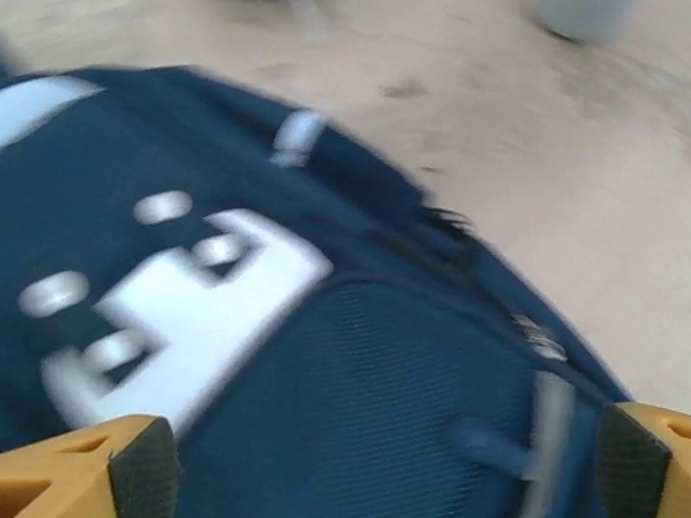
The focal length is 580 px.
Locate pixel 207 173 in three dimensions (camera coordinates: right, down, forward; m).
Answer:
(-0.066, -0.041, 0.280)

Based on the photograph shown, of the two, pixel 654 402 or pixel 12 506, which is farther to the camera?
pixel 654 402

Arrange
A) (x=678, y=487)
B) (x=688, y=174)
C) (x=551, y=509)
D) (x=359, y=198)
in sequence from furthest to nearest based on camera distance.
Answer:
(x=688, y=174) → (x=359, y=198) → (x=551, y=509) → (x=678, y=487)

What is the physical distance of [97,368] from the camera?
0.229 m

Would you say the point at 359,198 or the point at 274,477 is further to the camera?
the point at 359,198

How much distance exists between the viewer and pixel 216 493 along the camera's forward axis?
0.203m

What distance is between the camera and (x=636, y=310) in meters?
0.343

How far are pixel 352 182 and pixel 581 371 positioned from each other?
0.147m

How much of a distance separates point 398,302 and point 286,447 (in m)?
0.071

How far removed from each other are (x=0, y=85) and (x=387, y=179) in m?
0.207

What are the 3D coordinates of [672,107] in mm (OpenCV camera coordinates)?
(254, -117, 429)

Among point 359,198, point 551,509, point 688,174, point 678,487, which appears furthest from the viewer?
point 688,174

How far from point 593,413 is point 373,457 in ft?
0.268

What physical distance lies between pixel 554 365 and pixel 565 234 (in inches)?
6.57

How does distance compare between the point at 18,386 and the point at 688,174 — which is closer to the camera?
the point at 18,386

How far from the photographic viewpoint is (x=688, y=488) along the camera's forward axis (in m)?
0.067

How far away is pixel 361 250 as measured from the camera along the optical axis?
27.1 centimetres

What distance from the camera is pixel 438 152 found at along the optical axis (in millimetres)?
390

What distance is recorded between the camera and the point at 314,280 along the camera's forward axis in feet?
0.837

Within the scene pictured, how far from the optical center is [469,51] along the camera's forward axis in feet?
1.448

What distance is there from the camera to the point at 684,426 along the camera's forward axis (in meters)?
0.080

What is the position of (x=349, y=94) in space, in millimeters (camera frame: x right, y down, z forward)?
(3, -118, 409)

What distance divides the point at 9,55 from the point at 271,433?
0.346 metres
